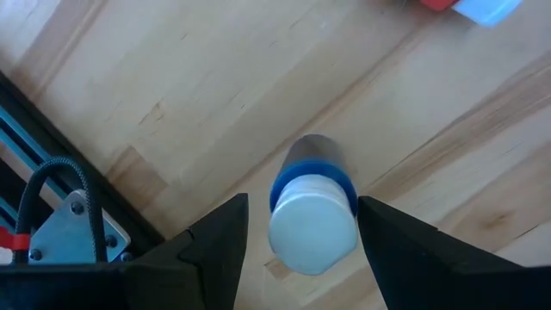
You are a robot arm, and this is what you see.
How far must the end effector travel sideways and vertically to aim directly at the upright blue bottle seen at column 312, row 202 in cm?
right 0.0 centimetres; up 1.5 centimetres

